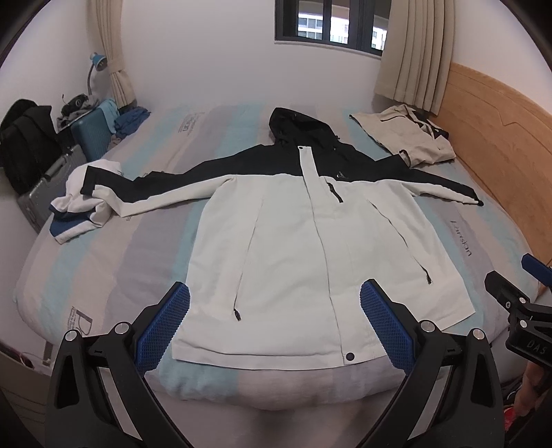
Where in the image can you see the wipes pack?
Not in this picture

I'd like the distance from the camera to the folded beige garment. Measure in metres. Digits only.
0.852

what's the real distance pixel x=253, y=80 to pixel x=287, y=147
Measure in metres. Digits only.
0.639

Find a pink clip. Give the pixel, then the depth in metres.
Not in this picture

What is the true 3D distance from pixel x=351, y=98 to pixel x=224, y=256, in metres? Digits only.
1.199

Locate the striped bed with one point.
x=114, y=262

